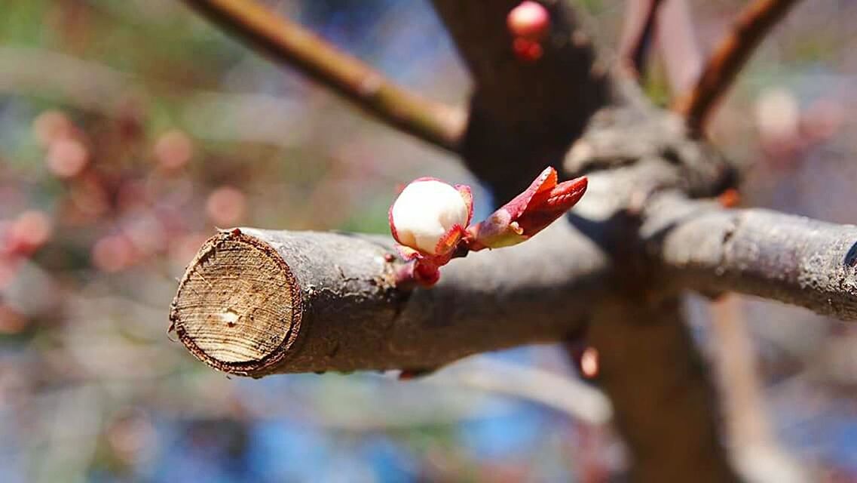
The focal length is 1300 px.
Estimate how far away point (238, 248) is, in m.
0.14
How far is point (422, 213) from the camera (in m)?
0.13
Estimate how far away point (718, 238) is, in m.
0.17
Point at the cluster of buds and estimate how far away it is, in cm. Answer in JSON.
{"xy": [452, 213], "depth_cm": 13.1}
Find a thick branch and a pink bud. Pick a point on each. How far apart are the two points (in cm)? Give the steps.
Thick branch: pixel (366, 308), depth ~ 14.4 cm
Pink bud: pixel (527, 212), depth ~ 13.4 cm
Gap across the image ~ 2.0 cm
Depth gap = 14.4 - 13.4 = 1.0 cm
Total distance = sqrt(gap across the image**2 + depth gap**2) = sqrt(2.0**2 + 1.0**2) = 2.2 cm
